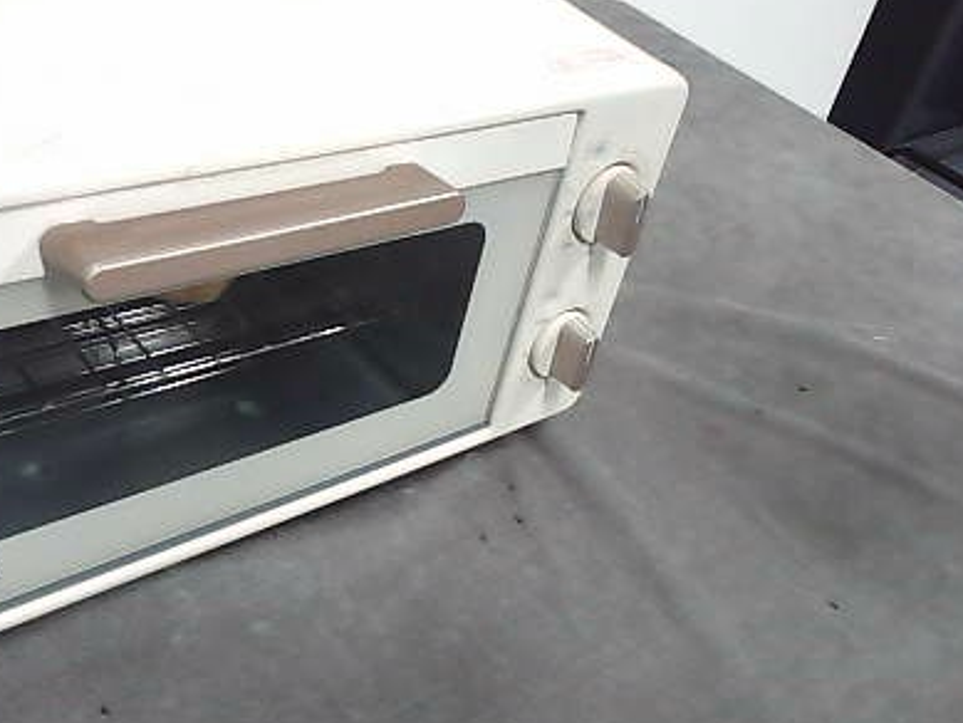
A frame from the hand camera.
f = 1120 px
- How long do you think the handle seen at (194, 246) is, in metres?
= 0.135
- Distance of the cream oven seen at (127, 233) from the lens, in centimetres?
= 32.0
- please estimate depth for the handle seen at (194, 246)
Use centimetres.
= 32.1
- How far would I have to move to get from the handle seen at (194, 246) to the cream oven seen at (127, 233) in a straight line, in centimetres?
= 1.9
